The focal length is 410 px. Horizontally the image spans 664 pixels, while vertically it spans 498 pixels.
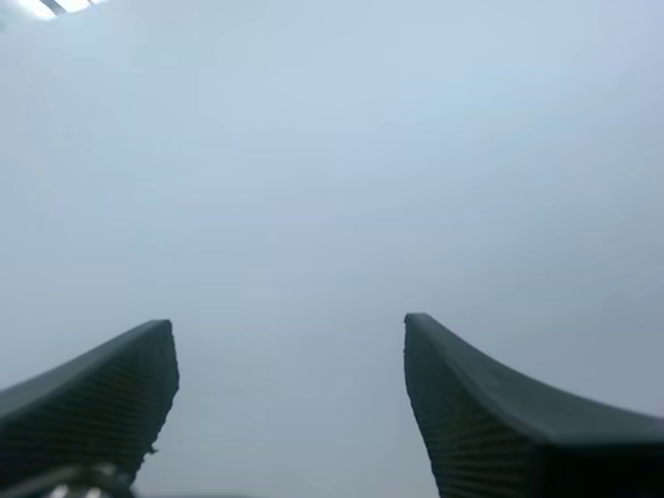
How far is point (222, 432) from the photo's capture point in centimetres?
35.9

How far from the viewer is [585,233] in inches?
14.50

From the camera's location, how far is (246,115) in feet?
1.23

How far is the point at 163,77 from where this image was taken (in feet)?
1.22

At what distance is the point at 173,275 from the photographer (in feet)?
1.21

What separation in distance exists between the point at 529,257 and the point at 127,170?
1.250 feet

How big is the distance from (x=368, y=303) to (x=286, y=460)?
160mm

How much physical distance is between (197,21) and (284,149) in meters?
0.15

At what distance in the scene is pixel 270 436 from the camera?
0.36m

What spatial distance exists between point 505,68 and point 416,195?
0.458 ft

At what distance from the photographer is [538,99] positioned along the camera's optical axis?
0.36 m

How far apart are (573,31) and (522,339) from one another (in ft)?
0.93

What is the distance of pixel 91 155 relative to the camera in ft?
1.22

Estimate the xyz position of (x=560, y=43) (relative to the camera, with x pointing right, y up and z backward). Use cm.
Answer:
(19.9, 18.5, -35.9)

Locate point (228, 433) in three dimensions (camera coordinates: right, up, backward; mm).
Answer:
(-99, -166, -359)

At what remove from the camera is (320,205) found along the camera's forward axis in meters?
0.37

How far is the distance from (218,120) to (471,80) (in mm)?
234

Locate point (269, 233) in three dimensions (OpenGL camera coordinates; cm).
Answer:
(-6.4, 1.3, -36.9)
